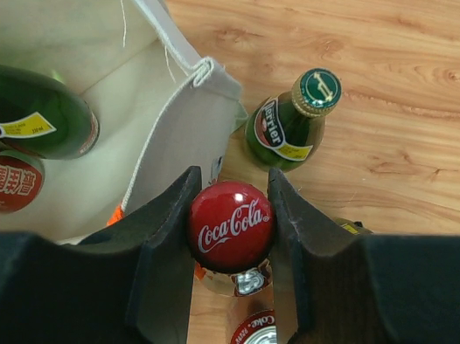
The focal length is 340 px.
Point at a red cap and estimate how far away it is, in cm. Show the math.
Position in the image: (232, 223)
Edge pixels: (231, 182), (231, 272)
Apparent size = 272 - 182 = 90 px
Physical size ≈ 2.7 cm
Depth = focal length · physical size / apparent size = 340 · 2.7 / 90 = 10.2 cm
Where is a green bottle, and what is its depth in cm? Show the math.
Position in the image: (28, 110)
Edge pixels: (19, 150), (41, 75)
Apparent size = √((41 - 19)² + (150 - 75)²) = 78 px
Physical size ≈ 6.1 cm
Depth = focal length · physical size / apparent size = 340 · 6.1 / 78 = 26.6 cm
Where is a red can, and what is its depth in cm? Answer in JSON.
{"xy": [9, 177], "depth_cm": 28.5}
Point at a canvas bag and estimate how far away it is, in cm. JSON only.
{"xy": [69, 5], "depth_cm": 25.6}
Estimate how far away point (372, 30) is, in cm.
42.2
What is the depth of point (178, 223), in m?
0.099
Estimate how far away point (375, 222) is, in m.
0.368
